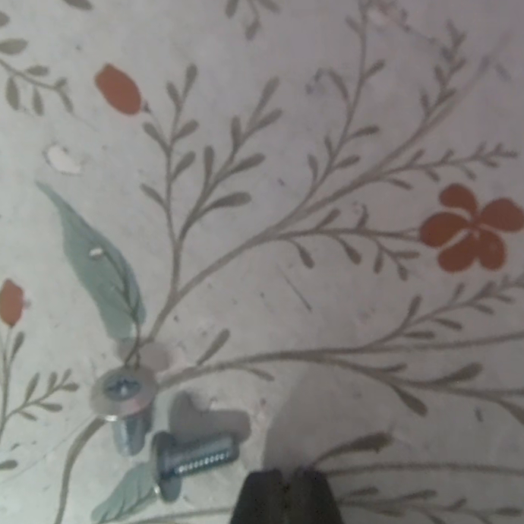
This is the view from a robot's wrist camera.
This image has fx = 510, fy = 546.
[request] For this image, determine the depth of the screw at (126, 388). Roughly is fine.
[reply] 10 cm
